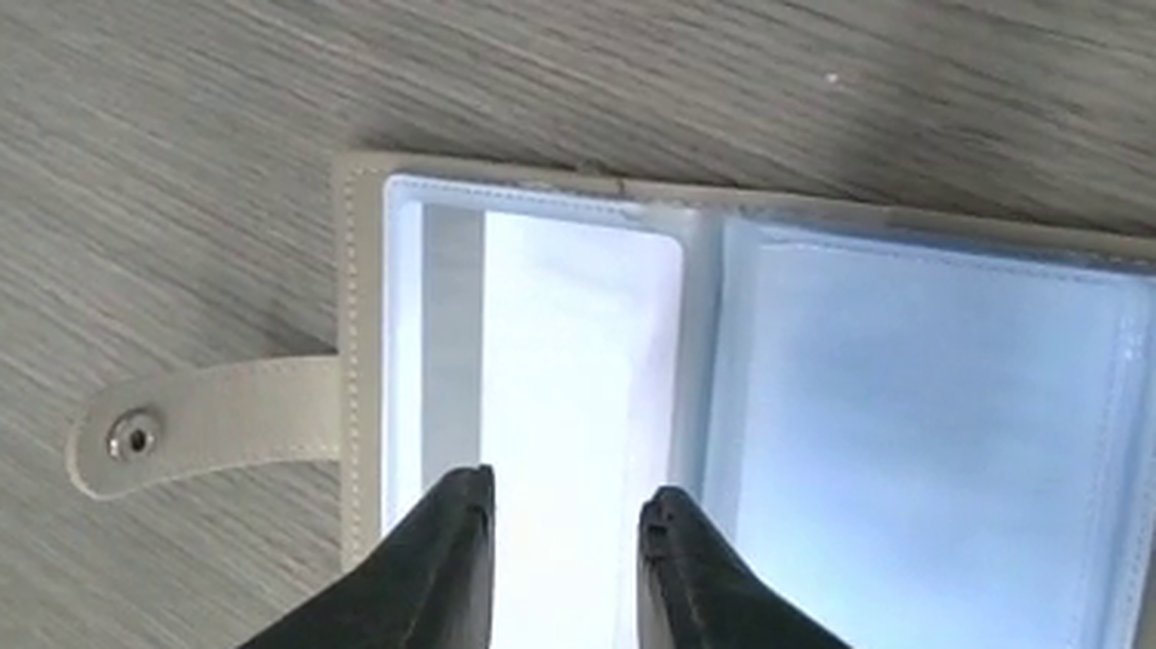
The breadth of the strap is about 19 mm.
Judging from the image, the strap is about 49 mm long.
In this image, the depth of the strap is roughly 232 mm.
